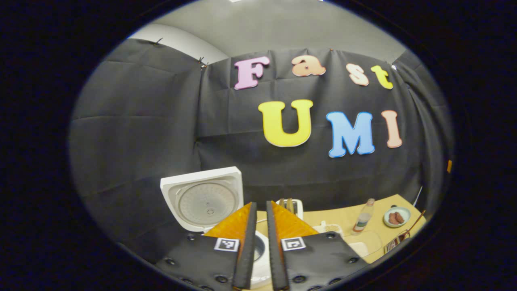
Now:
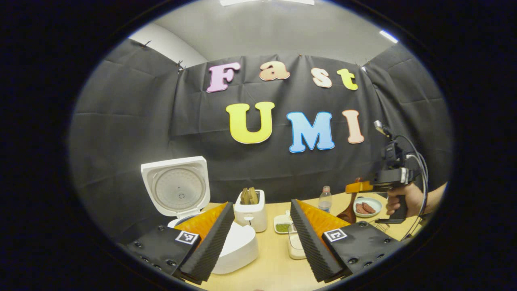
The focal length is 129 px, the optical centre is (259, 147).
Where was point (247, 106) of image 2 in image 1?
[282, 105]
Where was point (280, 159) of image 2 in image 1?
[318, 164]
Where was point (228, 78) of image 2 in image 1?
[258, 74]
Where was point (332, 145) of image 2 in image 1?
[372, 149]
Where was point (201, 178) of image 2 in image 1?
[234, 191]
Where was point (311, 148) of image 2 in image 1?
[351, 152]
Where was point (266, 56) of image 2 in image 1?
[296, 50]
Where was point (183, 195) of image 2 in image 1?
[212, 211]
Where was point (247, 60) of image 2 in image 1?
[276, 54]
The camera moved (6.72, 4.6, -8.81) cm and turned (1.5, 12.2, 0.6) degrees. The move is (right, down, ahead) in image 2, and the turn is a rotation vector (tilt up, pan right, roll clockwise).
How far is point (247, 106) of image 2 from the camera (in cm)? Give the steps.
Same point in image 1: (282, 105)
Lens distortion: too large to triangulate
Depth ≈ 90.6 cm
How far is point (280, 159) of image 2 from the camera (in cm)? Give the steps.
Same point in image 1: (318, 164)
Lens distortion: too large to triangulate
Depth ≈ 90.6 cm
